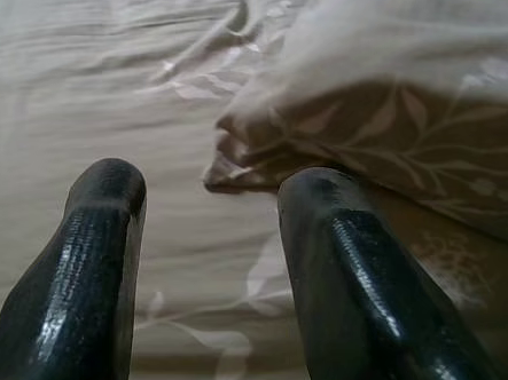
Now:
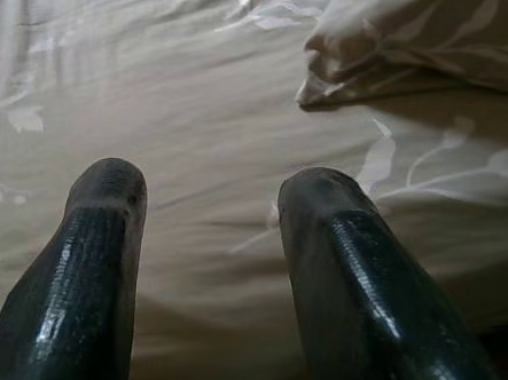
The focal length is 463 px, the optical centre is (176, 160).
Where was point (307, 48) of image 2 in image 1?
[218, 127]
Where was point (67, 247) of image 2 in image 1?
on the gripper
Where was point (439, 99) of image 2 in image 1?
hidden
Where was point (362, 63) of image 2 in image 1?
[271, 150]
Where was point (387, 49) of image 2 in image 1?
[294, 139]
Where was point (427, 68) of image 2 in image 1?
[334, 163]
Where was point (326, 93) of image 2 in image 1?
[232, 175]
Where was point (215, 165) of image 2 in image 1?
hidden
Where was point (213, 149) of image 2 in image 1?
hidden
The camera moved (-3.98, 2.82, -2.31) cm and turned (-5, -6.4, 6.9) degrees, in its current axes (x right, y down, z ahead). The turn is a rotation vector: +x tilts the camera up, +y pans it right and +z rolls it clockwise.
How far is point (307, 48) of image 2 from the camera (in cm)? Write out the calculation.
Match in image 1: (218, 127)
Lens distortion: small
Without the rotation = (218, 127) rotated by (5, 6.4, -6.9) degrees = (265, 77)
Shift in x = 265 - 307 = -42 px
Pixels from centre = 265 - 176 = 89 px
Depth = (focal length × move right - pixels from centre × move ahead) / shift = (463 × (-3.98) - 89 × (-2.31)) / (-42) = (-1842.74 - (-205.59)) / (-42) = -1637.15 / (-42) = 39.0 cm
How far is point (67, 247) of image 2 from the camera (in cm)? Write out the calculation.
Match in image 1: it moves with the camera, so can't triangulate
Depth by eye ≈ 6.5 cm
